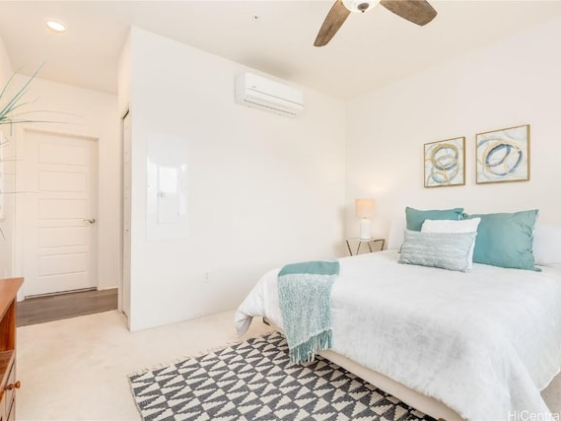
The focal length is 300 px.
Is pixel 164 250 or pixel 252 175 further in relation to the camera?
pixel 252 175

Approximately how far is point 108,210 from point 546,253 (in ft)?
15.3

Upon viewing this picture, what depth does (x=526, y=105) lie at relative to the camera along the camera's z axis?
2789 mm

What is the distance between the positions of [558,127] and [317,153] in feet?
7.79

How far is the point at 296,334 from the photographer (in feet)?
6.25

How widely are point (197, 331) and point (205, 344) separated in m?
0.29

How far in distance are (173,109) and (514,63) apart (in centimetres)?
321

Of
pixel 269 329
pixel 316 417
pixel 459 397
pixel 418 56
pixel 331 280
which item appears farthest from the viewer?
pixel 418 56

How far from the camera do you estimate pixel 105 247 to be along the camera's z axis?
401 cm

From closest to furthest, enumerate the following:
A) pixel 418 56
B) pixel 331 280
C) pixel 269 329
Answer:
pixel 331 280 → pixel 269 329 → pixel 418 56

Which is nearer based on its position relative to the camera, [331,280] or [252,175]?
[331,280]

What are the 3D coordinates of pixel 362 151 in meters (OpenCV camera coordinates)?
(1.12, -0.81, 4.21)

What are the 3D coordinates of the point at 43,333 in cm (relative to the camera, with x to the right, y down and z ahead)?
(-201, 104, 252)

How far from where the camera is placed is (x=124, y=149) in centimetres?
311

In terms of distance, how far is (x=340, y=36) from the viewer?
288 centimetres

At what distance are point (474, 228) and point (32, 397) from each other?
3207 millimetres

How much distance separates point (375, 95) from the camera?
4069 millimetres

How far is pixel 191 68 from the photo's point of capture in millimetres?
3004

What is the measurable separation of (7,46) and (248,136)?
8.07 feet

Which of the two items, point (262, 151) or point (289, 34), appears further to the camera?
point (262, 151)

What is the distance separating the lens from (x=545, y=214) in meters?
2.67

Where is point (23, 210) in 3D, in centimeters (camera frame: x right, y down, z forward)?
(-310, 0, 358)

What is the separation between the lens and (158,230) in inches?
109
